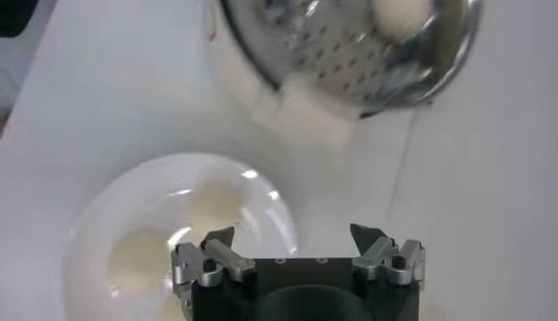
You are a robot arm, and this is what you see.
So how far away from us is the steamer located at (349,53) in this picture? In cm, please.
34.2 cm

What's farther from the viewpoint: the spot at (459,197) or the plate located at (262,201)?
the spot at (459,197)

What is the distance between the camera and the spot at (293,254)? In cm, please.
46.1 cm

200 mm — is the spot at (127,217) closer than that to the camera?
nope

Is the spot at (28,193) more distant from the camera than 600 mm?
nope

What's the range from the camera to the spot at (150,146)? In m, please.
0.394 m

